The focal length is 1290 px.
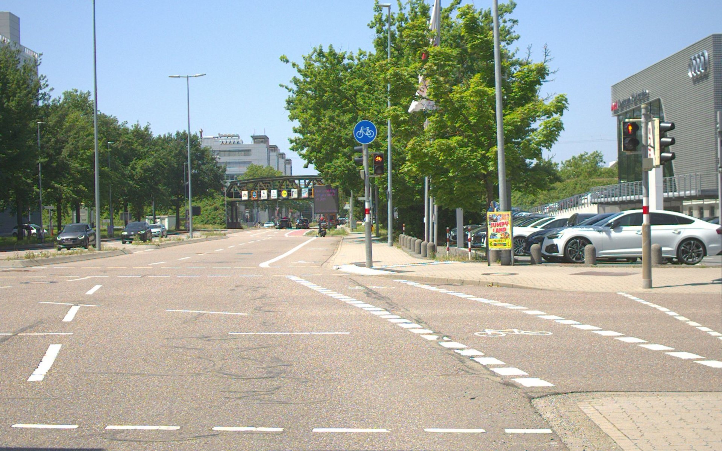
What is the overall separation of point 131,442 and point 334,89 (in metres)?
60.3

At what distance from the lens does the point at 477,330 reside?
49.7 ft

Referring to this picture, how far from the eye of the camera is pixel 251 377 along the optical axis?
11.4 meters

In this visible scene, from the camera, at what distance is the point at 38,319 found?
17.2 m

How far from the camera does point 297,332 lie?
15.2 metres

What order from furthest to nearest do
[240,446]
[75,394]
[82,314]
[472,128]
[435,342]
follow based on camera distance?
[472,128] > [82,314] > [435,342] > [75,394] > [240,446]

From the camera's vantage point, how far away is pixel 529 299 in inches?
807

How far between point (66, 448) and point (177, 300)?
43.2ft

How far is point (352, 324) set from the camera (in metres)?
16.0

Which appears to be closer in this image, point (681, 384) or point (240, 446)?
point (240, 446)

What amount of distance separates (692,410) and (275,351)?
16.5ft

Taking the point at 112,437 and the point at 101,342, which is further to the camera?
the point at 101,342

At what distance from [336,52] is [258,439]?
58.6 metres

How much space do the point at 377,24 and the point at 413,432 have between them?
5846cm

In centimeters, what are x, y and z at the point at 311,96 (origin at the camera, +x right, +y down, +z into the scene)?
(-247, -658, 6847)

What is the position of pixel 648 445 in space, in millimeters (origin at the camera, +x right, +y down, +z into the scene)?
(1817, 1402, 8093)

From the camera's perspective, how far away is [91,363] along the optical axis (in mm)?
12233

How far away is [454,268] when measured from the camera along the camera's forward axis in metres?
29.8

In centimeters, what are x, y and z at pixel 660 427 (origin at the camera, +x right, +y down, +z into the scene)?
(203, 139, 868)

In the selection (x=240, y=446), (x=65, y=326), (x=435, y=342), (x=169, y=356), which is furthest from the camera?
(x=65, y=326)

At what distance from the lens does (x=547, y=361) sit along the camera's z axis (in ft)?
40.4

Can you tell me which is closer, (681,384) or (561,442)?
(561,442)

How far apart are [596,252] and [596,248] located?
379 centimetres
